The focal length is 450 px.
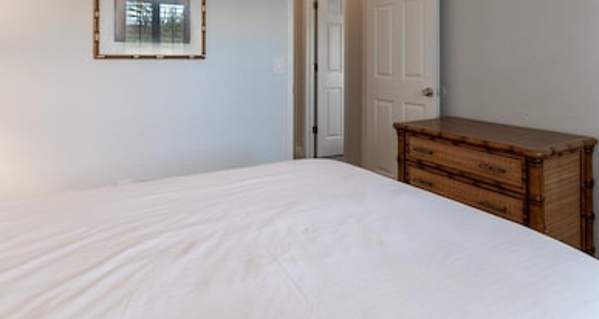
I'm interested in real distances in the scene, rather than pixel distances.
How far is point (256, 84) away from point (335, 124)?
241cm

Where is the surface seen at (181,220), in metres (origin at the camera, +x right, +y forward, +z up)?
(-0.33, 1.30, -0.17)

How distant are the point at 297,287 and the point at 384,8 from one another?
10.2 ft

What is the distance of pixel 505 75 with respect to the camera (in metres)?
2.79

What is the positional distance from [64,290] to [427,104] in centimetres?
279

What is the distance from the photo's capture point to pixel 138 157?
3.01m

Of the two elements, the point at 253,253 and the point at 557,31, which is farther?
the point at 557,31

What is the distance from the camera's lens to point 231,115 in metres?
3.29

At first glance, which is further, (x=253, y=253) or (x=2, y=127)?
(x=2, y=127)

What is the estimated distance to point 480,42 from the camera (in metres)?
2.93

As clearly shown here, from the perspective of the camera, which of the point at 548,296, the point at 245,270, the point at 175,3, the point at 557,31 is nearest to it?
the point at 548,296

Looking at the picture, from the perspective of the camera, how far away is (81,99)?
2.80 meters

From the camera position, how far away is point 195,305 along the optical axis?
83cm

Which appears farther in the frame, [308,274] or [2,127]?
[2,127]

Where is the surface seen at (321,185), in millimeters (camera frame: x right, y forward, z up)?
(80, 1635, -89)

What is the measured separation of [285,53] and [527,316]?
293 centimetres

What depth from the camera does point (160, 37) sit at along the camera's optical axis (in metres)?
2.97

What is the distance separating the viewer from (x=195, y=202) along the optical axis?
4.85 ft

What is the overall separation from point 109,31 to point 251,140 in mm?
1195

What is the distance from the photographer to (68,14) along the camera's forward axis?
2.70 meters

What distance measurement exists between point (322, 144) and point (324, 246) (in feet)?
14.7

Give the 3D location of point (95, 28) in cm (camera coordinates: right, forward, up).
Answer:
(-125, 277, 81)

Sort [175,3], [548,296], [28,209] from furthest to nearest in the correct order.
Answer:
[175,3] → [28,209] → [548,296]
